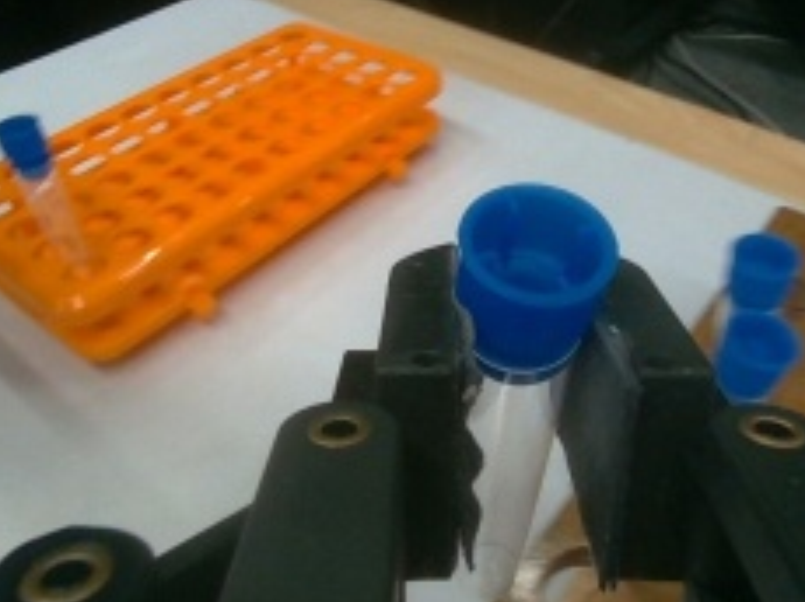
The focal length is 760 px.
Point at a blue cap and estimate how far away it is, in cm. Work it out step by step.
Position in the image: (537, 243)
Opposite edges: (537, 187), (537, 372)
Size in the image = 372 − 187 = 185 px
Physical size ≈ 2.1 cm
Distance = focal length × physical size ÷ size in the image = 760 × 2.1 ÷ 185 = 8.6 cm
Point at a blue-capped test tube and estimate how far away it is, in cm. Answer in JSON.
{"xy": [19, 131], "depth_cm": 26.4}
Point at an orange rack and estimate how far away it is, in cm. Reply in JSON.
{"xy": [208, 166], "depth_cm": 36.2}
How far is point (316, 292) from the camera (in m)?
0.366
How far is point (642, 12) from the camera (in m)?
1.784
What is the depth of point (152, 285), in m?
0.336
